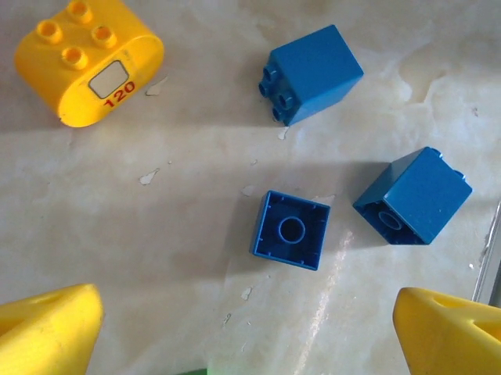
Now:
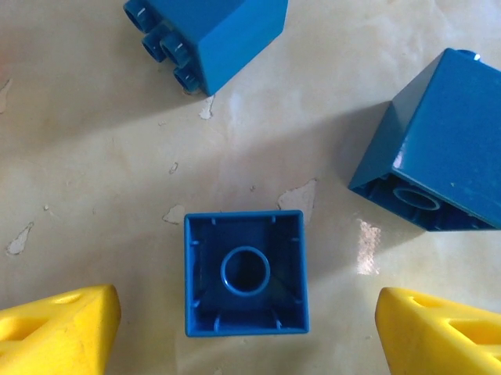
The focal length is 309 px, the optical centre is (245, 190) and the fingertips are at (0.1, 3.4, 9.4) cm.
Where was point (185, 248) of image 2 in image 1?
[264, 207]
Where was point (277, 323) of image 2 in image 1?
[301, 261]
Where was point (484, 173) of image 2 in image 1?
[427, 214]
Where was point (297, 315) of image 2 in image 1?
[312, 261]
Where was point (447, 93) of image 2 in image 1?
[420, 169]
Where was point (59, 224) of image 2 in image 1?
[175, 175]
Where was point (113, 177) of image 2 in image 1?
[216, 157]
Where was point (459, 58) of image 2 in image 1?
[432, 154]
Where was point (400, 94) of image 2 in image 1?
[396, 160]
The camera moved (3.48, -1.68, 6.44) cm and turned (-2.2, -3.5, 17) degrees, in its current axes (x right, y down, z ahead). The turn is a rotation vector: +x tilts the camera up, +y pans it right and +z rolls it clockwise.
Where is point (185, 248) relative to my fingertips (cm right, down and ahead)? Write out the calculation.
In image 1: (264, 207)
Lens distortion: small
Corrected for the turn = (264, 207) rotated by (2.2, 3.5, -17) degrees = (285, 186)
Disparity in x = 285 − 185 = 100 px
Pixels from centre = 285 − 245 = 40 px
Depth = (focal length × move right − pixels from centre × move ahead) ÷ disparity = (309 × 3.48 − 40 × 6.44) ÷ 100 = (1075.32 − 257.6) ÷ 100 = 817.72 ÷ 100 = 8.2 cm
Right of the camera = (x − centre x) × depth ÷ focal length = (185 − 245) × 8.2 ÷ 309 = -1.6 cm
Down from the camera = (y − centre y) × depth ÷ focal length = (248 − 190) × 8.2 ÷ 309 = 1.5 cm
From the fingertips = (right, down, depth) − fingertips = (-1.6, 1.5, 8.2) − (0.1, 3.4, 9.4) = (-1.7, -1.9, -1.2) cm
Between the fingers? no
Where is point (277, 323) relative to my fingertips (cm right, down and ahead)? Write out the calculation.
In image 1: (301, 261)
Lens distortion: small
Corrected for the turn = (301, 261) rotated by (2.2, 3.5, -17) degrees = (337, 227)
Disparity in y = 227 − 323 = -96 px
Pixels from centre = 227 − 190 = 37 px
Depth = (focal length × move down − pixels from centre × move ahead) ÷ disparity = (309 × (-1.68) − 37 × 6.44) ÷ (-96) = (-519.12 − 238.28) ÷ (-96) = -757.4 ÷ (-96) = 7.9 cm
Right of the camera = (x − centre x) × depth ÷ focal length = (277 − 245) × 7.9 ÷ 309 = 0.8 cm
Down from the camera = (y − centre y) × depth ÷ focal length = (323 − 190) × 7.9 ÷ 309 = 3.4 cm
From the fingertips = (right, down, depth) − fingertips = (0.8, 3.4, 7.9) − (0.1, 3.4, 9.4) = (0.7, 0.0, -1.5) cm
Between the fingers? yes
